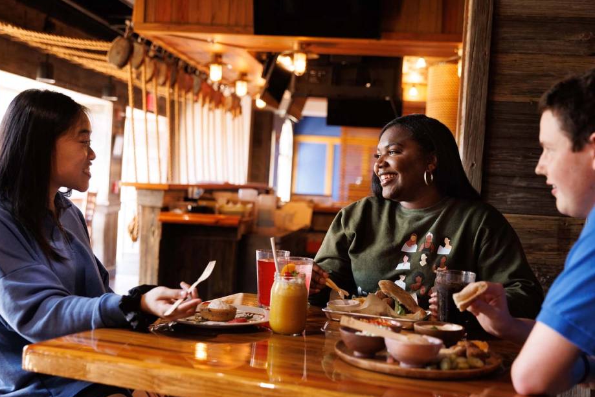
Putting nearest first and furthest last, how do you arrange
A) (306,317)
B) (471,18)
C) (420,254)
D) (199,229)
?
(306,317) < (420,254) < (471,18) < (199,229)

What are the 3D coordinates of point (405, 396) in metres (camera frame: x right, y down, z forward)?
(0.20, 0.36, 1.18)

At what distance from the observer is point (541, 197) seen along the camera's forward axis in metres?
2.82

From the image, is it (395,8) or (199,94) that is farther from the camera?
(199,94)

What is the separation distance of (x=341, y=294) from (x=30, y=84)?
7528 mm

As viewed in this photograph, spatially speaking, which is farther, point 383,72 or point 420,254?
point 383,72

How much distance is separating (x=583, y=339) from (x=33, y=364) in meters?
1.09

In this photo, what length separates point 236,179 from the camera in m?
14.1

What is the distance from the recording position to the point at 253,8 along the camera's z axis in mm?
5845

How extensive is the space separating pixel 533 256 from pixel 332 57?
19.7 feet

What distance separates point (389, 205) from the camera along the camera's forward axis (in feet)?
7.98

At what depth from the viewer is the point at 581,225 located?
110 inches

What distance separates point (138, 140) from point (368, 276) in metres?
11.0

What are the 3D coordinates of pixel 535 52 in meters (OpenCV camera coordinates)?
(1.06, -0.65, 2.83)

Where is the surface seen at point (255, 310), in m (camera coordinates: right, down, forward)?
(-0.12, 0.32, 1.87)

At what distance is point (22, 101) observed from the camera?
6.14 feet

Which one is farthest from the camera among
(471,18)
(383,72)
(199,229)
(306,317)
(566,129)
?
(383,72)

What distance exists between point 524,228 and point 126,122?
9.76 meters

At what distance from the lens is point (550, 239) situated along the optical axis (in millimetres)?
2804

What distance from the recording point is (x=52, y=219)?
6.37 feet

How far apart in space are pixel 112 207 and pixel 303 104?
11.7 ft

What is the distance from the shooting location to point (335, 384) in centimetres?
123

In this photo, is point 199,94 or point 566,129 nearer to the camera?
point 566,129
